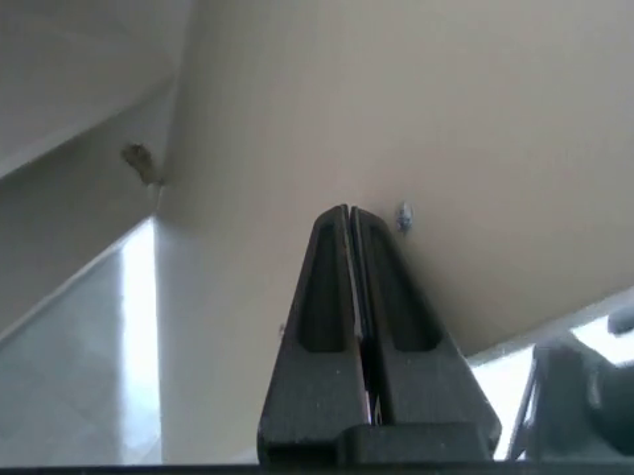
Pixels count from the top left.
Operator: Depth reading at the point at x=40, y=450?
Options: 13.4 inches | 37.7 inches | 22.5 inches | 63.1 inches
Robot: 22.5 inches
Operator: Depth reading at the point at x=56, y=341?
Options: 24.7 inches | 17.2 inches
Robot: 24.7 inches
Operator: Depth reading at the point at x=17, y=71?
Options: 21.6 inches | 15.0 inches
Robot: 15.0 inches
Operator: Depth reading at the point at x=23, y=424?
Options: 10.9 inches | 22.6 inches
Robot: 22.6 inches
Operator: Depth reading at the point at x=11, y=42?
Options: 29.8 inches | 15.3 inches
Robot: 15.3 inches
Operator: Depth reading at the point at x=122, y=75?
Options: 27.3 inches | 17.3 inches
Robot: 17.3 inches
